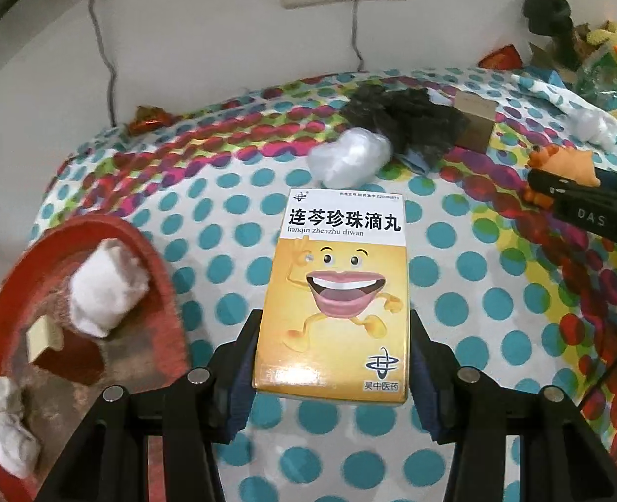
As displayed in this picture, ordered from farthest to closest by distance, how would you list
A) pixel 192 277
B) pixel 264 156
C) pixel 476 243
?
pixel 264 156 → pixel 192 277 → pixel 476 243

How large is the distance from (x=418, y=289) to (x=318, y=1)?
1.170ft

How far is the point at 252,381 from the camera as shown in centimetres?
8.9

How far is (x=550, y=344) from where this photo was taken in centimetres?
15.2

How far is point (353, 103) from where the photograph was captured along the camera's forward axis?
0.901 feet

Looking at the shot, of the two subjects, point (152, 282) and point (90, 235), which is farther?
point (90, 235)

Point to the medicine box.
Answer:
(336,299)

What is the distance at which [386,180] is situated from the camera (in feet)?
0.838

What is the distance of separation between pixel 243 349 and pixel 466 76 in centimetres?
46.9

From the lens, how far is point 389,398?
3.25 inches

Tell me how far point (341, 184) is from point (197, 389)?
20.2 cm

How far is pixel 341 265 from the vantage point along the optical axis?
109 mm

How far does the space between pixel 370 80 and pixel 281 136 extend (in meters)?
0.165

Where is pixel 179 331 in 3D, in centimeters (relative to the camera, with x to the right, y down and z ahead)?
(-7.5, 4.7, 16.2)

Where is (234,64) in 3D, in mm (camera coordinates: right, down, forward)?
(-106, -251, 350)

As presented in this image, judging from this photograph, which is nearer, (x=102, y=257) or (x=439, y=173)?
(x=102, y=257)

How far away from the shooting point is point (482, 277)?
191 mm

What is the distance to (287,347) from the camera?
95mm
